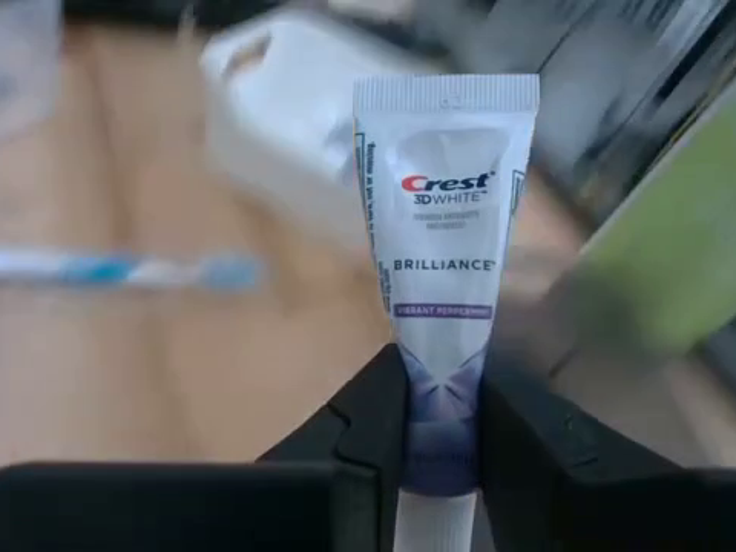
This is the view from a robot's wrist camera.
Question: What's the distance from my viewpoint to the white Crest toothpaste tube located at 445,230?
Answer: 3.5 inches.

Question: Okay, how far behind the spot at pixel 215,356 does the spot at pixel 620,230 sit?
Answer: The spot at pixel 620,230 sits 2.7 inches further back.

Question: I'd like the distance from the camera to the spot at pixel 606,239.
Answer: 13.7 inches, roughly.

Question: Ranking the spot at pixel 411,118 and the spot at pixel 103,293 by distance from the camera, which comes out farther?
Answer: That would be the spot at pixel 103,293.

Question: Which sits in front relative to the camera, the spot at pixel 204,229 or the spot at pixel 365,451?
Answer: That's the spot at pixel 365,451.

